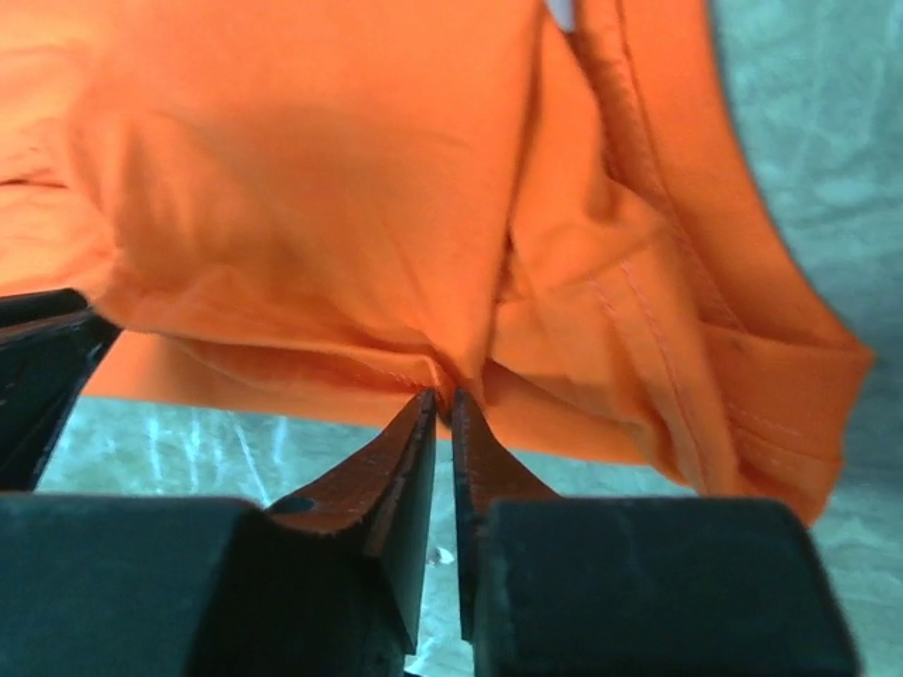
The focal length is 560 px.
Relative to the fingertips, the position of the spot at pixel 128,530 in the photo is lower.
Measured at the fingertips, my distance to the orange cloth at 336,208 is 0.063 meters.
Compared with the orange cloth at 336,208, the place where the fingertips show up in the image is lower.
